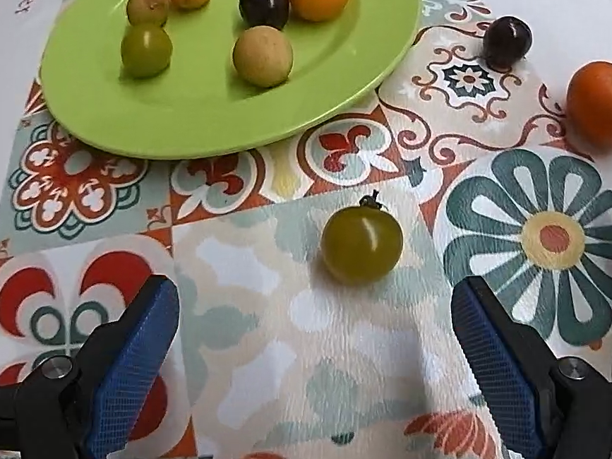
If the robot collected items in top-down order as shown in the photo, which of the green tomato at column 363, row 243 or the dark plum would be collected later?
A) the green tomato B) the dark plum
A)
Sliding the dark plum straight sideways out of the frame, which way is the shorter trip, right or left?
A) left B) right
B)
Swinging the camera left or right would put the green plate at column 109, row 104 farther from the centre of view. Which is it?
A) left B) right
B)
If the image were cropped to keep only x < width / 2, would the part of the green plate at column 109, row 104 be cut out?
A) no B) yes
A)
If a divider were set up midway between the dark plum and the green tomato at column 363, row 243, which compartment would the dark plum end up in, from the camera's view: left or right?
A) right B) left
A)
